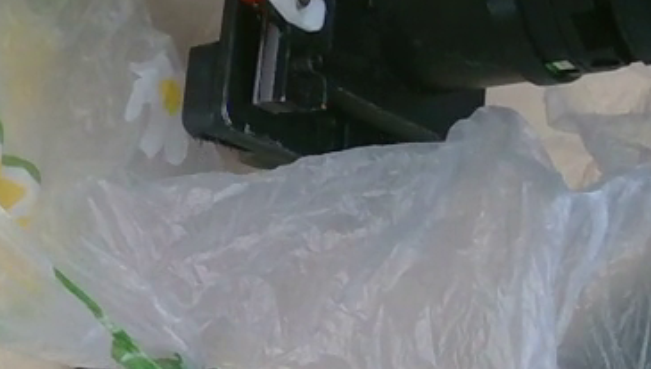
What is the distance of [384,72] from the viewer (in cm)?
20.3

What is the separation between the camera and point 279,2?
6.83 inches

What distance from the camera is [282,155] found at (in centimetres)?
20.5

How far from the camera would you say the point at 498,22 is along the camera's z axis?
181 millimetres

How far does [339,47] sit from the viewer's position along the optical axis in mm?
190

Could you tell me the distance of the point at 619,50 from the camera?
17.9cm

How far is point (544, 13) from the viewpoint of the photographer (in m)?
0.18

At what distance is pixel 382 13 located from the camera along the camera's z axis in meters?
0.19
